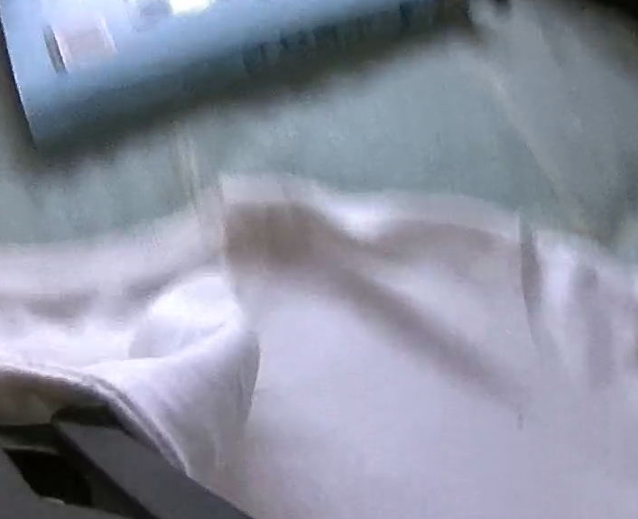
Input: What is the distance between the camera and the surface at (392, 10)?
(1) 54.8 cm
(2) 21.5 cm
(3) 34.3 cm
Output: (3) 34.3 cm
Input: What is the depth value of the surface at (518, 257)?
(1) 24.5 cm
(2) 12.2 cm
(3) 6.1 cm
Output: (1) 24.5 cm
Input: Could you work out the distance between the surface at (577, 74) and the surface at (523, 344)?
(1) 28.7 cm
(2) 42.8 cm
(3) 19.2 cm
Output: (3) 19.2 cm
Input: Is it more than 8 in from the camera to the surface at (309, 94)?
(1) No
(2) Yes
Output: (2) Yes
